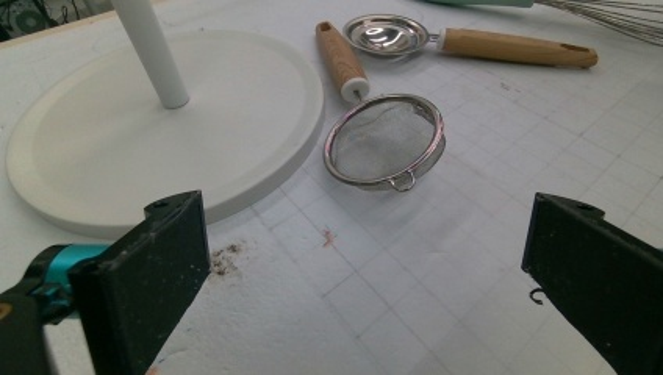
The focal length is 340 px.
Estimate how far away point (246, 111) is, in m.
0.230
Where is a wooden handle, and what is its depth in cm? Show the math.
Location: (483, 44)
Edge pixels: (440, 39), (596, 59)
Apparent size = sqrt((596 - 440)^2 + (59 - 39)^2) = 157 px
Physical size ≈ 12.2 cm
Depth = focal length * physical size / apparent size = 340 * 12.2 / 157 = 26.4 cm
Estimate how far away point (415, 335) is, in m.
0.146
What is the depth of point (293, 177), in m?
0.204
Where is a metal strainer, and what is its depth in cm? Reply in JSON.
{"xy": [385, 142], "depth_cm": 22.2}
